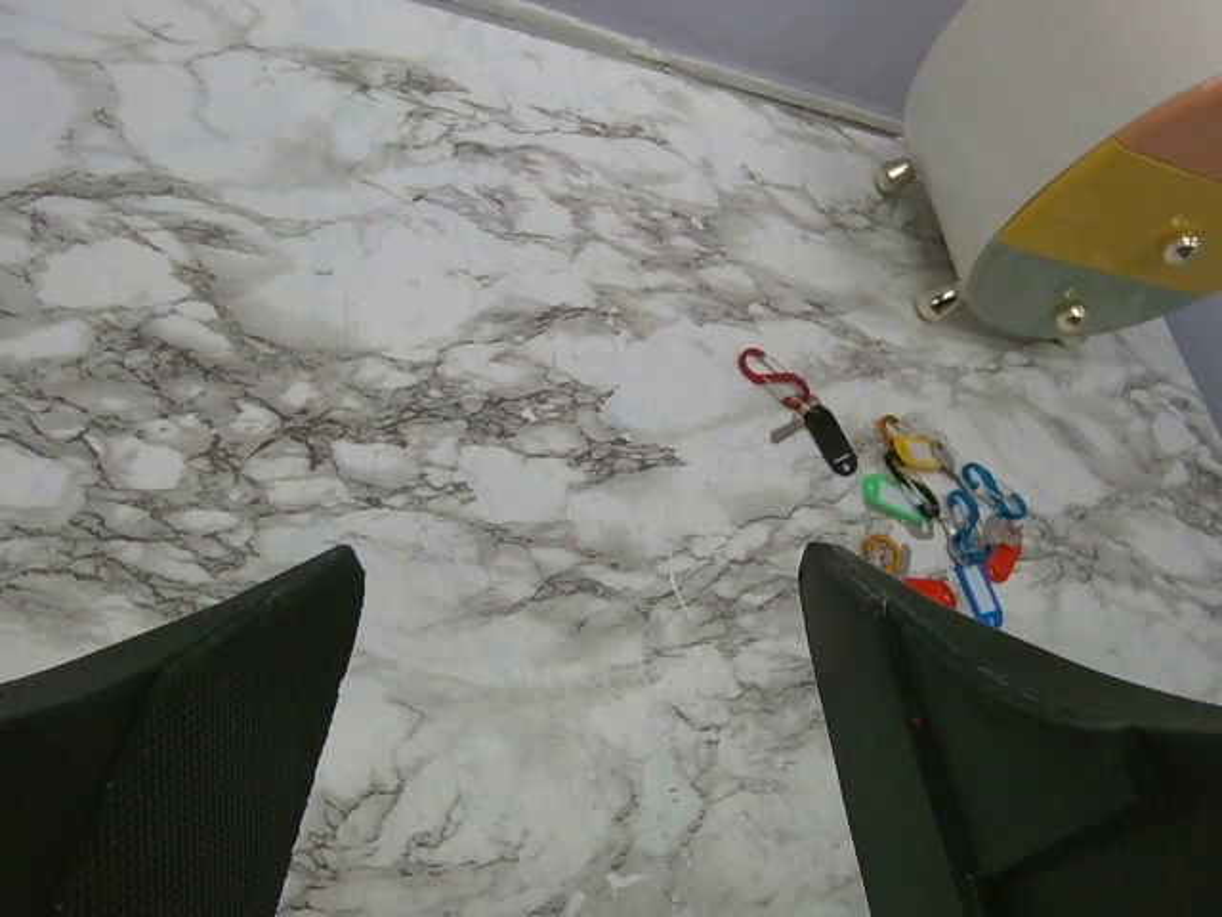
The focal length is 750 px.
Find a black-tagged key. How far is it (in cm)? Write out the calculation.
Location: (821, 421)
Edges: (812, 407), (851, 473)
Span in pixels = √((851 - 812)² + (473 - 407)²) = 77 px
Physical span ≈ 4.8 cm
Depth = focal length × physical span / span in pixels = 750 × 4.8 / 77 = 46.8 cm
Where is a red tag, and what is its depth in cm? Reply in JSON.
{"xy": [1003, 562], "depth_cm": 47.9}
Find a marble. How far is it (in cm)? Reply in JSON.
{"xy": [401, 281], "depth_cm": 39.8}
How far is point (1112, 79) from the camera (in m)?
0.409
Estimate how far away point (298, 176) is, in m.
0.400
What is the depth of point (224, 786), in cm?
9.5
